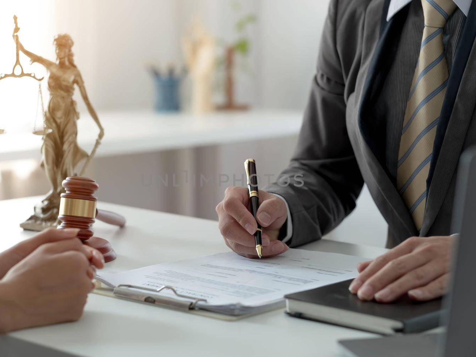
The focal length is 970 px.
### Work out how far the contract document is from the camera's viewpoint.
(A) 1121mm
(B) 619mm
A

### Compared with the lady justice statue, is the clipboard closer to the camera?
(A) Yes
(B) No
A

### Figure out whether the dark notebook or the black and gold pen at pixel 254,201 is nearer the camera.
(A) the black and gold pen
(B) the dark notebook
B

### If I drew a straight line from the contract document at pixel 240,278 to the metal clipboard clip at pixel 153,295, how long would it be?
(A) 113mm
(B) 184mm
A

